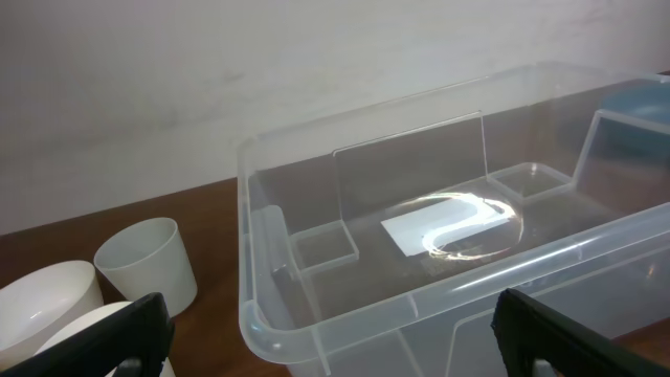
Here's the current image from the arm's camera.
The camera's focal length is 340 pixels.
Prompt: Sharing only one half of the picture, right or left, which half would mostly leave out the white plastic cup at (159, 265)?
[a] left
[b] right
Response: b

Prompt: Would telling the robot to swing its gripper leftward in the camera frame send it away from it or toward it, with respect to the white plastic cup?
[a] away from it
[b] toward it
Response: b

